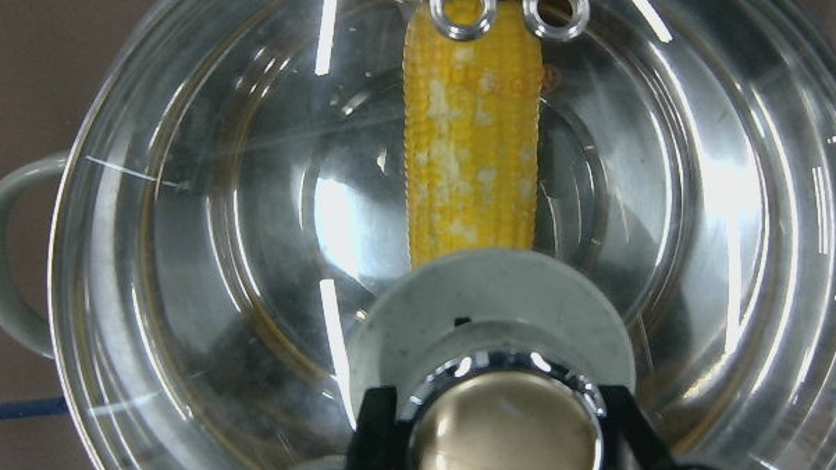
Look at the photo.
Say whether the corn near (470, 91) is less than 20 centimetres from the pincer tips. Yes
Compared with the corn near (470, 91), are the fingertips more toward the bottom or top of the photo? Bottom
